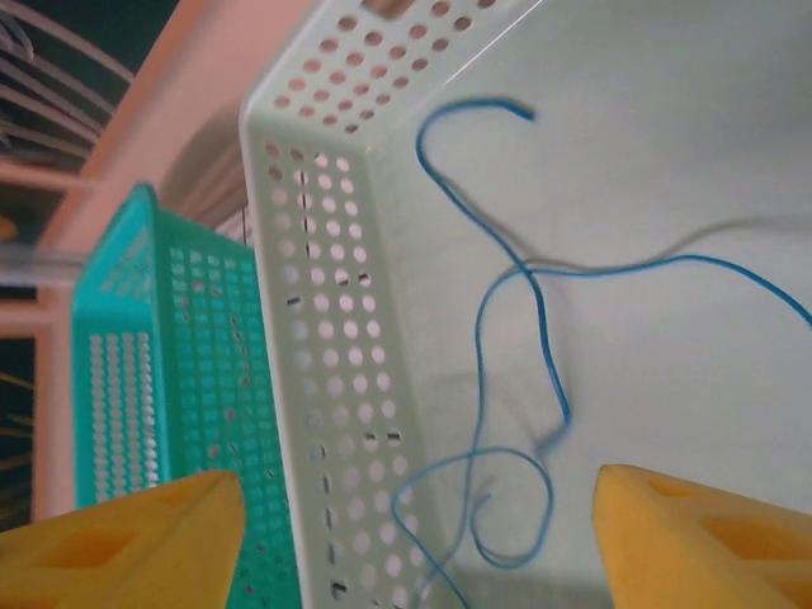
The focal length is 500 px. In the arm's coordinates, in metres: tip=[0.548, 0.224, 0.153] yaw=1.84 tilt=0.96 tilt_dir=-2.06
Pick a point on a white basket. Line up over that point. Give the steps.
White basket: pixel (669, 140)
Spot straight below the gripper: (673, 433)
Error right in the image: about 0.011 m
Error up in the image: about 0.107 m
Image right, in the arm's axes = (cos(yaw), sin(yaw)) = (cos(1.84), sin(1.84)) = (-0.266, 0.964)
Image up, in the arm's axes = (-sin(yaw), cos(yaw)) = (-0.964, -0.266)
Move = error right * image right + error up * image up = 0.011 * (-0.266, 0.964) + 0.107 * (-0.964, -0.266) = (-0.106, -0.018) m
Target = tip + move = (0.548, 0.224) + (-0.106, -0.018) = (0.442, 0.206) m
Length of the move = sqrt((-0.106)^2 + (-0.018)^2) = 0.108 m
Lined up to begin with (within 0.02 m)? 0.108 >= 0.02, so no
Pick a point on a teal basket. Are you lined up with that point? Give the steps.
Teal basket: pixel (173, 400)
Spot straight below the gripper: (673, 433)
Error right in the image: about -0.235 m
Error up in the image: about 0.013 m
Image right, in the arm's axes = (cos(yaw), sin(yaw)) = (cos(1.84), sin(1.84)) = (-0.266, 0.964)
Image up, in the arm's axes = (-sin(yaw), cos(yaw)) = (-0.964, -0.266)
Move = error right * image right + error up * image up = -0.235 * (-0.266, 0.964) + 0.013 * (-0.964, -0.266) = (0.050, -0.230) m
Target = tip + move = (0.548, 0.224) + (0.050, -0.230) = (0.598, -0.006) m
Length of the move = sqrt(0.050^2 + (-0.230)^2) = 0.235 m
Lined up (within 0.02 m)? 0.235 >= 0.02, so no
